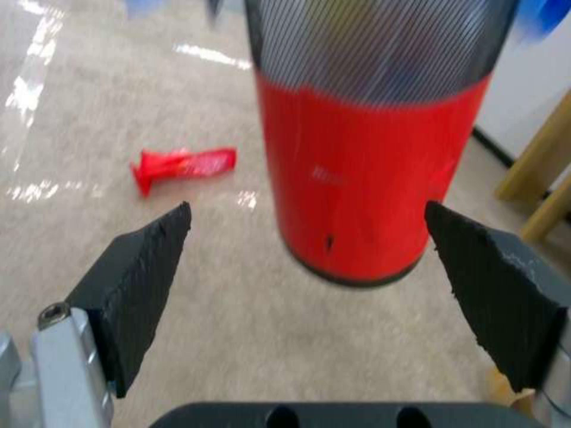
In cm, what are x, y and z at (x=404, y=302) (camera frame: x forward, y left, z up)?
(59.4, -24.2, -14.0)

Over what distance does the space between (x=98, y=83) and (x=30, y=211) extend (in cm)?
35.2

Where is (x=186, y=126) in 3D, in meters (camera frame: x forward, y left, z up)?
(0.701, 0.243, 0.156)

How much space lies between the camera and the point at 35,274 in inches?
14.43

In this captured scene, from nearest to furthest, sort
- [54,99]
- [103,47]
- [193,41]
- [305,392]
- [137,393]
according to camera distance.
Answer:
[137,393], [305,392], [54,99], [103,47], [193,41]

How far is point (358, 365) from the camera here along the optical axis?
1.509 ft

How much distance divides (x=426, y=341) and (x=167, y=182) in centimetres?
54.6

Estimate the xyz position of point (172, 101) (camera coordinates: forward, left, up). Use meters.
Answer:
(0.752, 0.296, 0.218)

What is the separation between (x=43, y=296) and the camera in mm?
354

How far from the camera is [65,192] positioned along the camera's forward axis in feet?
1.50

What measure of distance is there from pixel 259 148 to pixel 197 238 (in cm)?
31.8

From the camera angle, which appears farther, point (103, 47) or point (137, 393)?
point (103, 47)

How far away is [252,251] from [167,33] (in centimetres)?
80.3

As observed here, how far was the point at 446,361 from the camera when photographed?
1.756 ft

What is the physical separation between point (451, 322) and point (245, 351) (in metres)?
0.46

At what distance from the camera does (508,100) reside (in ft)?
5.08

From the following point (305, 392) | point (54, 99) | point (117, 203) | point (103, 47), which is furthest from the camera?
point (103, 47)

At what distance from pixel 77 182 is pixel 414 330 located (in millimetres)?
637

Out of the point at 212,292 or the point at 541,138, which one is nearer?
the point at 212,292

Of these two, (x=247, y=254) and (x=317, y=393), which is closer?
(x=317, y=393)

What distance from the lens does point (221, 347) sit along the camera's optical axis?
15.68 inches

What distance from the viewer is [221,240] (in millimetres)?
518

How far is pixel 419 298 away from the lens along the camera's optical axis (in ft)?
2.04
